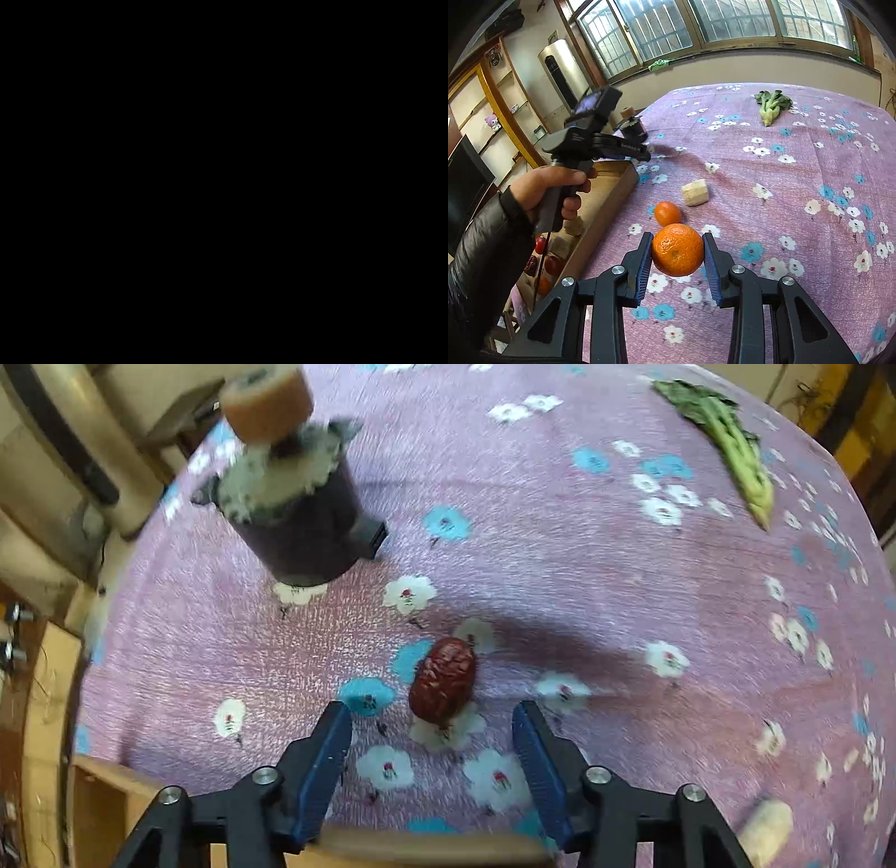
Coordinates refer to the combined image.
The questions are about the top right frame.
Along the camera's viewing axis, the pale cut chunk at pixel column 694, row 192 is 0.207 m out.
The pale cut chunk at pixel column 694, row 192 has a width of 0.032 m.
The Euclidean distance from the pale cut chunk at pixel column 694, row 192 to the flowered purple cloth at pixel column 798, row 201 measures 0.129 m.
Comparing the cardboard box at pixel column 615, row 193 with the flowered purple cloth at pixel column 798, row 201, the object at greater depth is the cardboard box.
